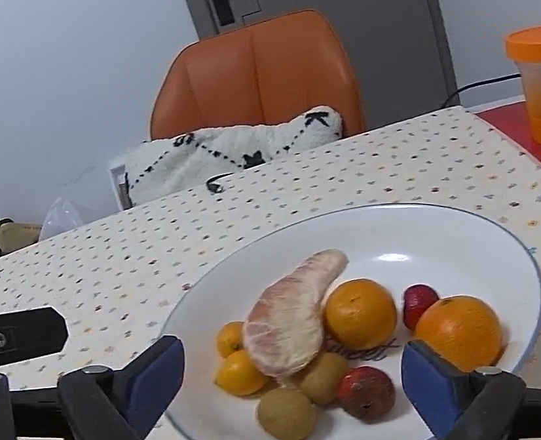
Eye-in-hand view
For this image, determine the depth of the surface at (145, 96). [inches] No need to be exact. Roughly 68in.
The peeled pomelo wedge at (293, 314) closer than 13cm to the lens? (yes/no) No.
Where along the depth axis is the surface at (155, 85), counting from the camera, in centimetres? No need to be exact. Roughly 172cm.
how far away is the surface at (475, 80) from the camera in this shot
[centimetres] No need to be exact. Roughly 156cm.
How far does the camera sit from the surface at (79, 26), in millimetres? Roughly 1604mm.
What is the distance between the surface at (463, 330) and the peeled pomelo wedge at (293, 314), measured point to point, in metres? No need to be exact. Roughly 0.09m.
